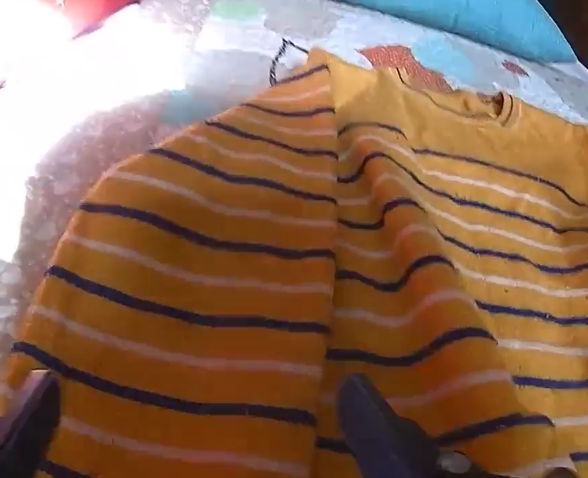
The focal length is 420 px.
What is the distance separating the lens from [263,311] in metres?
0.182

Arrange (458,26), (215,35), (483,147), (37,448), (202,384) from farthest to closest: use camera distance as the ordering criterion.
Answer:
1. (458,26)
2. (215,35)
3. (483,147)
4. (202,384)
5. (37,448)

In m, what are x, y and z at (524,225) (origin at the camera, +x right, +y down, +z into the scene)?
(0.163, -0.012, 0.263)

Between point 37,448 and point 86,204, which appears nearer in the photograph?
point 37,448

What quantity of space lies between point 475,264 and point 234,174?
14.9 cm

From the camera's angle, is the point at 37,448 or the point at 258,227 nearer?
the point at 37,448

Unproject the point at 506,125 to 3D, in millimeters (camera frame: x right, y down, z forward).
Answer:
(208, -106, 355)

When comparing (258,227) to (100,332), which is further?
(258,227)

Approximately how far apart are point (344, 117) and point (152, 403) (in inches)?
9.70

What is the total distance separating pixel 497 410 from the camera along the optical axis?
5.50 inches

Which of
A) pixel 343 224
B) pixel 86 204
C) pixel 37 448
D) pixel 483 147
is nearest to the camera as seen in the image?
pixel 37 448

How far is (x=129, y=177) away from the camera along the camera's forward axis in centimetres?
20.9

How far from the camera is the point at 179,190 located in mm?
213

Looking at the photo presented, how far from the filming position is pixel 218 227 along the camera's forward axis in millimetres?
207

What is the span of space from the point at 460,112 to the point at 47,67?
0.405m

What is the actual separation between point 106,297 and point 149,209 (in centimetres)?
5.2

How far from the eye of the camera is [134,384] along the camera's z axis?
0.497ft

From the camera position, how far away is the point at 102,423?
0.138 m

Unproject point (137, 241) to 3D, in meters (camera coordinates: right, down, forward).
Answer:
(-0.075, 0.001, 0.191)

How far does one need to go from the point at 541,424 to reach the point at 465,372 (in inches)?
1.64

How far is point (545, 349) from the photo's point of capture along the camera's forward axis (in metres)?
0.197

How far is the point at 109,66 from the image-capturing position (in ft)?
1.147

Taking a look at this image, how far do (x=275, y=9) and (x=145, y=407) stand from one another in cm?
49.2
